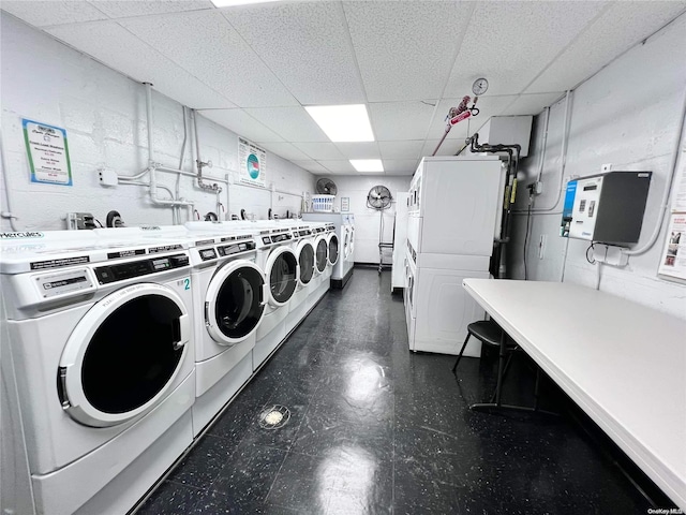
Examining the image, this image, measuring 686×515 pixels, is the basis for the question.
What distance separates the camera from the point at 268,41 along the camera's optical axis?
5.25 ft

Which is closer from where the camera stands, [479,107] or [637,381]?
[637,381]

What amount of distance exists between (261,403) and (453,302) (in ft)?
5.97

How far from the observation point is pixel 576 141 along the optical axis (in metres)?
2.14

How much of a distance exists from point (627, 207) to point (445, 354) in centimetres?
173

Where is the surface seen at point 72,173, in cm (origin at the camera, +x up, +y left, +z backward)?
(55, 176, -171)

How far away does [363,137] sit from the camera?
3490 mm

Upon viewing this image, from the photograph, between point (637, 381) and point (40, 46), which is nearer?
point (637, 381)

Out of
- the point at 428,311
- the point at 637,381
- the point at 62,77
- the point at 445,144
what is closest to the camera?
the point at 637,381

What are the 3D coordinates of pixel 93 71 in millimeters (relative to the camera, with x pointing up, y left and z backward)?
(1275, 1709, -1803)

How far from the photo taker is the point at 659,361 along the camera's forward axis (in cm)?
89

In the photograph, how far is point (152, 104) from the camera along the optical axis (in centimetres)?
224

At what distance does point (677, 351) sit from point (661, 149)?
1.18 m

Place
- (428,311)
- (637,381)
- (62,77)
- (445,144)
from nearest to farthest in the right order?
1. (637,381)
2. (62,77)
3. (428,311)
4. (445,144)

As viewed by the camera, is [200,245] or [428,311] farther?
[428,311]

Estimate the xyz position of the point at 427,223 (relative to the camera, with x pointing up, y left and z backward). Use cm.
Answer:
(31, -76, -239)

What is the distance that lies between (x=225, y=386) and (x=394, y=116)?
113 inches

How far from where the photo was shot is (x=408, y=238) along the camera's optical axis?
12.0 feet

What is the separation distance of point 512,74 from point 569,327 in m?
1.84

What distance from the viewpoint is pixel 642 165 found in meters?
1.56

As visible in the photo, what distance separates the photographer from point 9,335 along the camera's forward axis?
76 cm

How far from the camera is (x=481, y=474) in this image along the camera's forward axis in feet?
4.45

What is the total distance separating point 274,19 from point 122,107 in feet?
4.73
